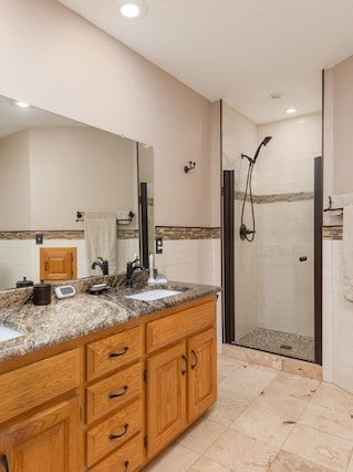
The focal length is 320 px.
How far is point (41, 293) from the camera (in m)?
1.666
